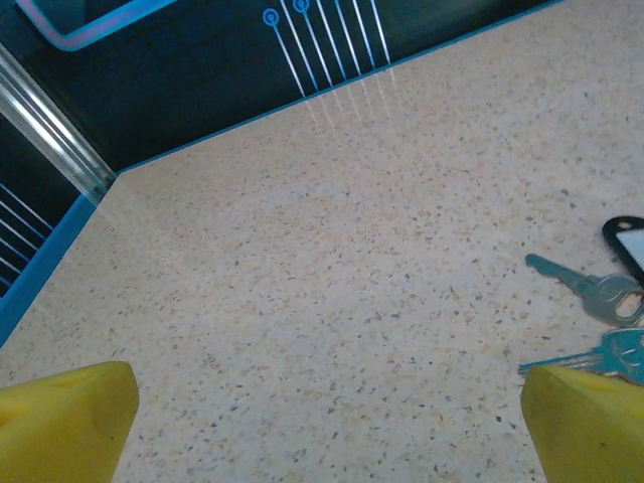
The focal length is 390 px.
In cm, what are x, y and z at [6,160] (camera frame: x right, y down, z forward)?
(-37.5, -9.6, 46.1)

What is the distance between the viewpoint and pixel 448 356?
175 mm

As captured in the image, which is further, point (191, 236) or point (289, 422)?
point (191, 236)

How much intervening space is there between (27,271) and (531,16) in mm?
601

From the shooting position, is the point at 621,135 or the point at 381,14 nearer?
the point at 621,135

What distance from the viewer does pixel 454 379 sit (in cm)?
16.7

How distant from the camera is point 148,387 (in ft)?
0.753

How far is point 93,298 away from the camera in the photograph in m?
0.324

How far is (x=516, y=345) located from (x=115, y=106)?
0.536m

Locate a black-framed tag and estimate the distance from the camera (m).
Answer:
(630, 242), 0.179 m

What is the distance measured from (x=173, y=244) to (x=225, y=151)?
14.5 centimetres

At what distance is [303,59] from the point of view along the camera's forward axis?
46.7 centimetres

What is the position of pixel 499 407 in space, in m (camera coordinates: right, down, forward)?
(0.070, 0.065, 0.152)

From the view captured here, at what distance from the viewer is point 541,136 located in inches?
10.03

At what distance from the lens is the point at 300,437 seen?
6.87 inches

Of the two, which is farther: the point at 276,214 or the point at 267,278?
the point at 276,214

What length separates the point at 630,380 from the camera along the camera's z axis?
14.0cm
